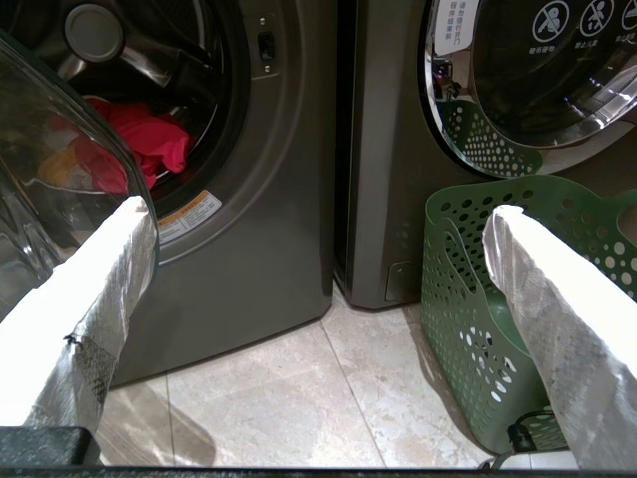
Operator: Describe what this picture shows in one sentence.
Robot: Two silver-wrapped gripper fingers reach toward a pair of dark grey front-loading laundry machines, the left one open with red and orange fabric inside and a green perforated basket in front of the right one on a beige tile floor.
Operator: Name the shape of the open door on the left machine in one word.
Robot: Round
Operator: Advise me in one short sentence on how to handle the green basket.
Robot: Grip it firmly by the rim or a handle and keep it upright as you lift it.
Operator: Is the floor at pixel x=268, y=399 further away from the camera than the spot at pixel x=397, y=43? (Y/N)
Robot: Y
